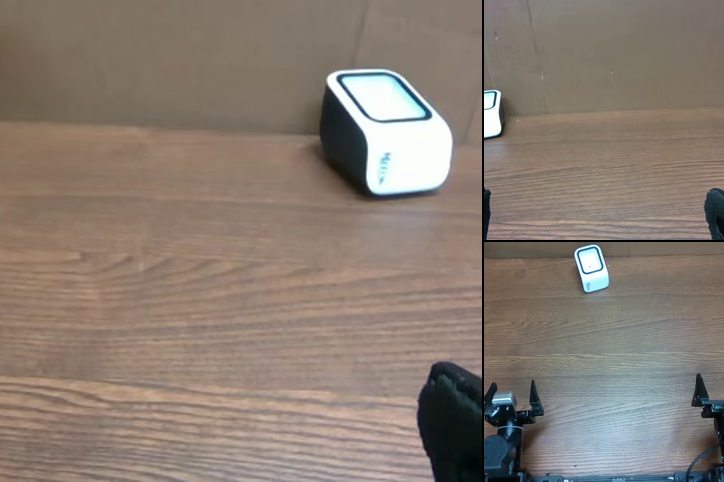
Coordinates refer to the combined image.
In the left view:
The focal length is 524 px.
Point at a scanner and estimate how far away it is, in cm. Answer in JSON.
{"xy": [385, 133], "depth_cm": 46.7}
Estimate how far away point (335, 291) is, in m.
0.375
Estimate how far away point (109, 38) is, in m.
0.587
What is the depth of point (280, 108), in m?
0.615
